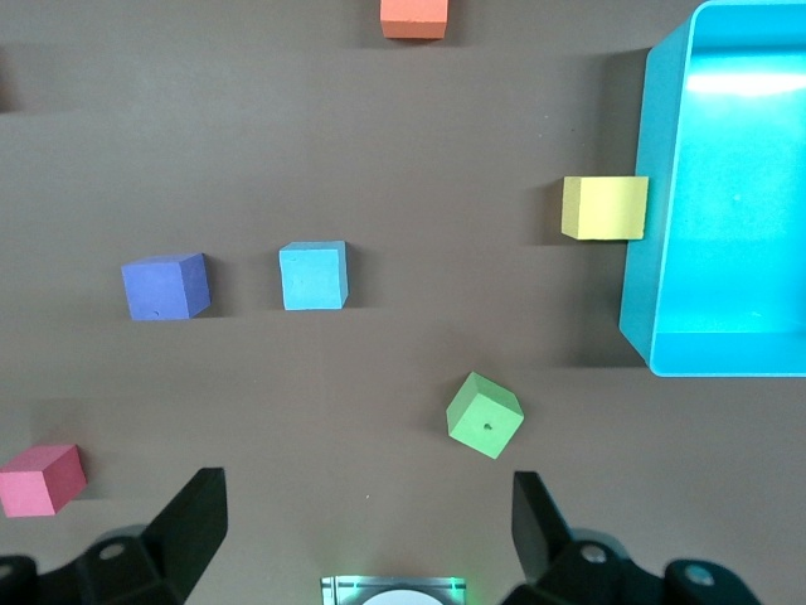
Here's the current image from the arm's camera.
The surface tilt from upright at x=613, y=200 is 88°.
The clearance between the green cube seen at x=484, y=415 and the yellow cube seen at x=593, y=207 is 17.9 centimeters.
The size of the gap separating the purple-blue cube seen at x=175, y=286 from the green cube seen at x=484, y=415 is 29.2 centimeters.
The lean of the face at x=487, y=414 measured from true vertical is 88°.
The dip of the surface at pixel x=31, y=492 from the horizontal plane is 7°.
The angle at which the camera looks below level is 75°.
